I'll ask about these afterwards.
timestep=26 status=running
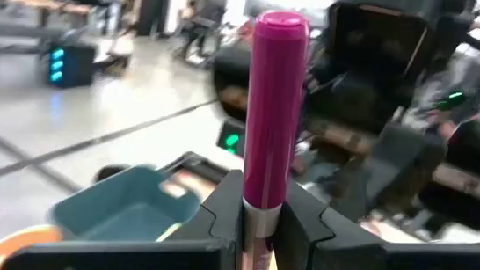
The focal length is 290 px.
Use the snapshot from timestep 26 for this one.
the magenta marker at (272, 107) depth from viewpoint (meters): 0.06
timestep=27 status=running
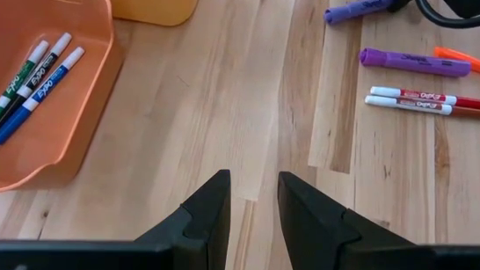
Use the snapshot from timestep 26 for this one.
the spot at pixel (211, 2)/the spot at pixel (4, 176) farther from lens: spot at pixel (211, 2)
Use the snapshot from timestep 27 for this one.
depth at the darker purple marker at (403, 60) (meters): 0.33
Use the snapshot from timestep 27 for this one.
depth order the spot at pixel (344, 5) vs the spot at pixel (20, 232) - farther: spot at pixel (344, 5)
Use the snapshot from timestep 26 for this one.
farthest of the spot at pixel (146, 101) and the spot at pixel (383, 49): spot at pixel (146, 101)
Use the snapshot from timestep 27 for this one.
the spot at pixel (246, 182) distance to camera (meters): 0.29
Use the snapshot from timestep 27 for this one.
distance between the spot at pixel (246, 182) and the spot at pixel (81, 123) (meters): 0.17
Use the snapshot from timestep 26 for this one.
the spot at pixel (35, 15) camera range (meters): 3.09
